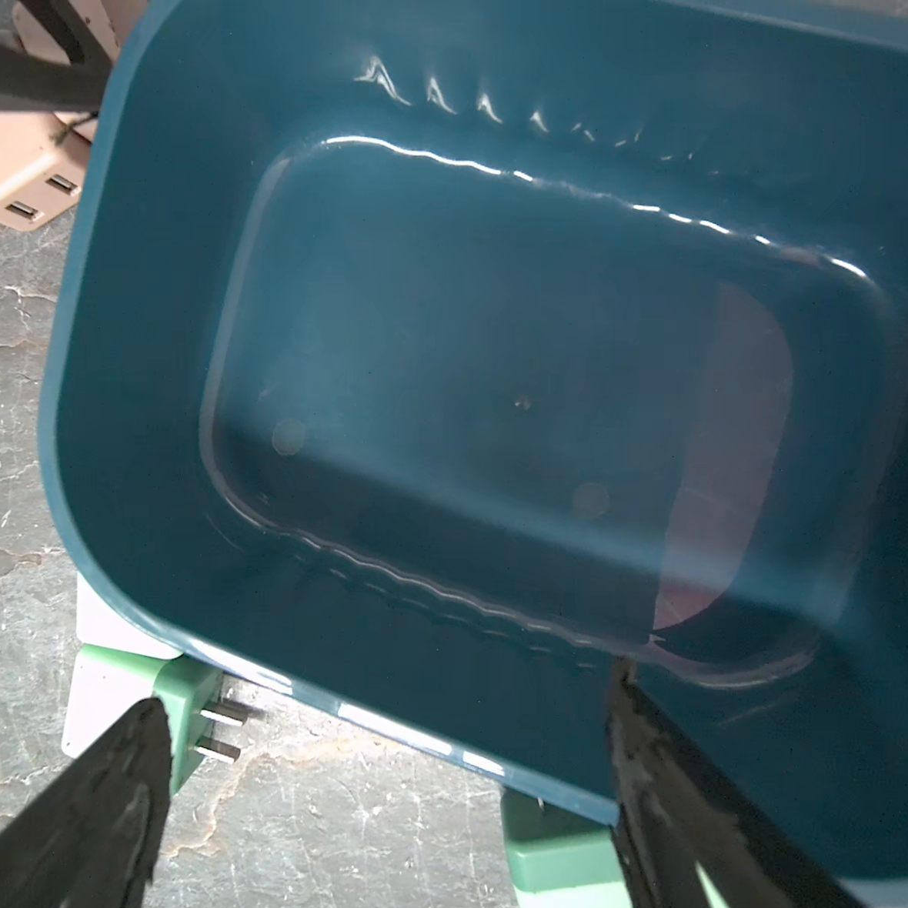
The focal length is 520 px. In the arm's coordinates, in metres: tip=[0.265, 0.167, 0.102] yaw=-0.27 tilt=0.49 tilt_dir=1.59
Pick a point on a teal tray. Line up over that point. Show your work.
Teal tray: pixel (148, 609)
Going straight down, the gripper lands at: (413, 643)
Offset right in the image ≈ -0.065 m
Offset up in the image ≈ 0.013 m
Image right, in the arm's axes = (cos(yaw), sin(yaw)) = (cos(-0.27), sin(-0.27)) = (0.964, -0.267)
Image up, in the arm's axes = (-sin(yaw), cos(yaw)) = (0.267, 0.964)
Move = offset right · image right + offset up · image up = -0.065 · (0.964, -0.267) + 0.013 · (0.267, 0.964) = (-0.059, 0.030) m
New position = tip + move = (0.265, 0.167) + (-0.059, 0.030) = (0.206, 0.197) m
Length of the move = √((-0.059)² + 0.030²) = 0.066 m
Already lined up (within 0.02 m)? 0.066 ≥ 0.02, so no
